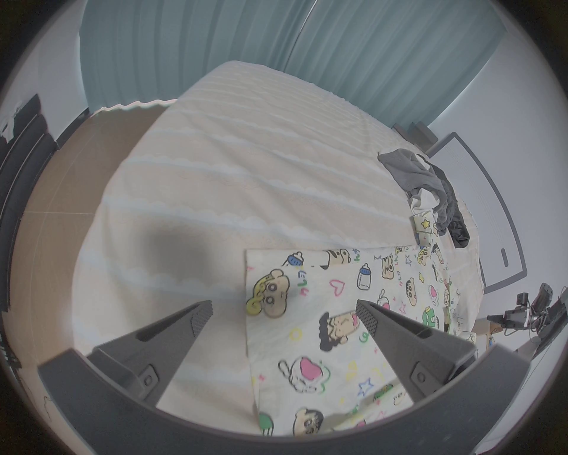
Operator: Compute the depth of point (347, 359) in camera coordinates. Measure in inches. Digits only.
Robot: 5.2
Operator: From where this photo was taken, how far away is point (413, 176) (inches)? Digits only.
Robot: 15.1
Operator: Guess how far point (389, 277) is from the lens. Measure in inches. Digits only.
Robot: 8.3
